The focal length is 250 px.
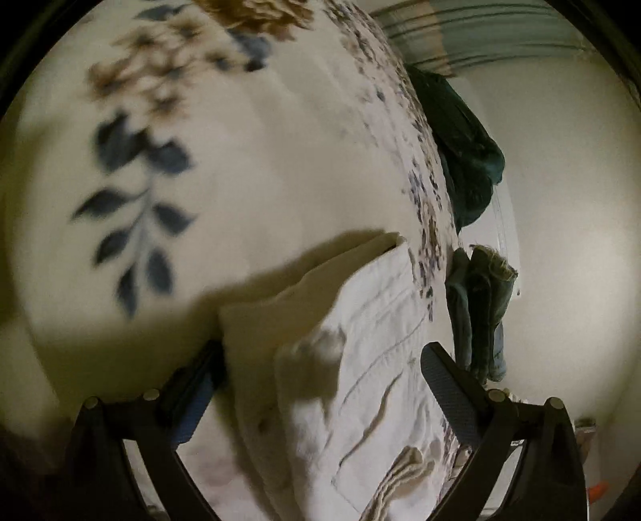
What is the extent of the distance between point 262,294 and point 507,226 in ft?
6.60

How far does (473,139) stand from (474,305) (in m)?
0.99

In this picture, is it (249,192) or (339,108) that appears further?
(339,108)

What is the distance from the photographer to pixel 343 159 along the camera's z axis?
0.560ft

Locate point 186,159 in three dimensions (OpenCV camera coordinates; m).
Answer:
(-0.054, -0.045, 0.079)

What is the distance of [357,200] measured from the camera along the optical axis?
0.601ft

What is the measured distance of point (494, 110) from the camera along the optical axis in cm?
120.2

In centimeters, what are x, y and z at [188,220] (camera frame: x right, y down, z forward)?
(-5.1, -2.0, 8.1)

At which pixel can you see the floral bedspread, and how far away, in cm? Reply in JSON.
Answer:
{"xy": [200, 180], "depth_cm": 8.5}

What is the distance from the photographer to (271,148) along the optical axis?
0.381 ft

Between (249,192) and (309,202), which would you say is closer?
(249,192)

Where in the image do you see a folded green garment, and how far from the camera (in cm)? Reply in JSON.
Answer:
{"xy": [480, 313], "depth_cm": 46.9}

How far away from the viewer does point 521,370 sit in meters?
1.74

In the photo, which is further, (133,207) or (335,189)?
(335,189)

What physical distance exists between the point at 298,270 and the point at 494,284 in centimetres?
50.6

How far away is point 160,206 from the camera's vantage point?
0.07m

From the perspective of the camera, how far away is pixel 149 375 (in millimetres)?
66

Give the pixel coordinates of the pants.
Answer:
(360, 380)

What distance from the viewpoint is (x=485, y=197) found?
99.8 centimetres

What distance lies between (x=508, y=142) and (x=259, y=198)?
2046 millimetres
